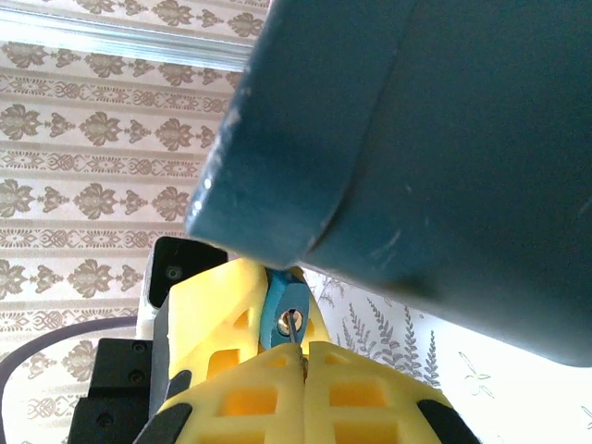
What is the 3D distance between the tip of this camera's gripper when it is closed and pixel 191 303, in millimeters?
42

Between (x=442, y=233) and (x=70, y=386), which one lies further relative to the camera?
(x=70, y=386)

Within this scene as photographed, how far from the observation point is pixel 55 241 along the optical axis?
636mm

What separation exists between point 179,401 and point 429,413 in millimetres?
44

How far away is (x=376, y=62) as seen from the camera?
2.37 inches

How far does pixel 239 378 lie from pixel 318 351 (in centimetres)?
2.0

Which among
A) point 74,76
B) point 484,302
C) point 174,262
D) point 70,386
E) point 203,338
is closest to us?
point 484,302

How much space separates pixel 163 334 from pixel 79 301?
0.616 metres

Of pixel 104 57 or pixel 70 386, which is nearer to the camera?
pixel 70 386

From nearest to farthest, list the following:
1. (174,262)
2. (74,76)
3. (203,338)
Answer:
(203,338)
(174,262)
(74,76)

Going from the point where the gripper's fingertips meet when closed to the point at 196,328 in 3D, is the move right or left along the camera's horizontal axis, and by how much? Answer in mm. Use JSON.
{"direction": "left", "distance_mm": 31}

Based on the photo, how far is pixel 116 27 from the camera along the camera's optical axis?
0.691 m

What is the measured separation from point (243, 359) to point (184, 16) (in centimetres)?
73.7

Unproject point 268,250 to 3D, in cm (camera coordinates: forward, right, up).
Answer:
(7.2, -0.6, -0.6)

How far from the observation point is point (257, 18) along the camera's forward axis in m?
0.687

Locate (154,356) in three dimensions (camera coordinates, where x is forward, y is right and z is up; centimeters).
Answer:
(13.3, -5.4, -5.0)

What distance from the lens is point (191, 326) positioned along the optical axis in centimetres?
10.8

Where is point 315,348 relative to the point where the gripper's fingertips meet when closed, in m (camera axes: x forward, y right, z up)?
(-0.009, 0.003, 0.006)

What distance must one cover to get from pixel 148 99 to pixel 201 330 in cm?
72.9

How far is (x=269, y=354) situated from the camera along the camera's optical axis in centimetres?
8.2

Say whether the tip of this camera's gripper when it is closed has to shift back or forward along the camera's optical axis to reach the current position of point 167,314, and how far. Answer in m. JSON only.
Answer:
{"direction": "forward", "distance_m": 0.032}

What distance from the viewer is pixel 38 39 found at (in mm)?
674

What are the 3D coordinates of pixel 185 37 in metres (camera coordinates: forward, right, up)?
(0.725, -0.229, 0.373)

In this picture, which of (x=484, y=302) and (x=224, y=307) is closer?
(x=484, y=302)

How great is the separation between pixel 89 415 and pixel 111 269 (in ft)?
1.919

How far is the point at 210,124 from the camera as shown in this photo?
2.459 ft

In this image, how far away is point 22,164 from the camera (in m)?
0.641
